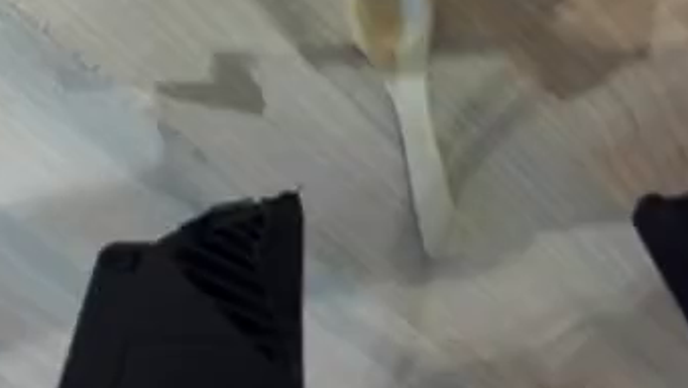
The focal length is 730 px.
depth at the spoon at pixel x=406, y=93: 23 cm.
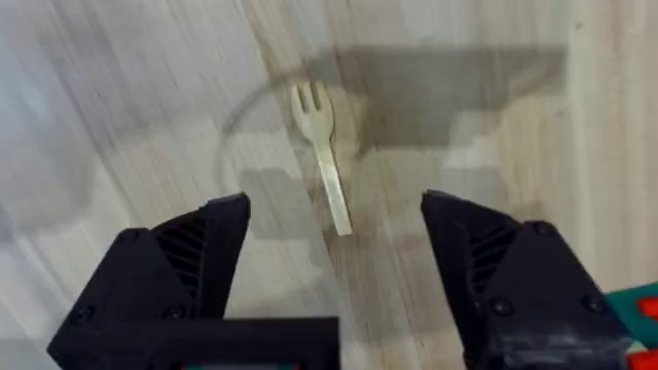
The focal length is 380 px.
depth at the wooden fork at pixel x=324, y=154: 26 cm.
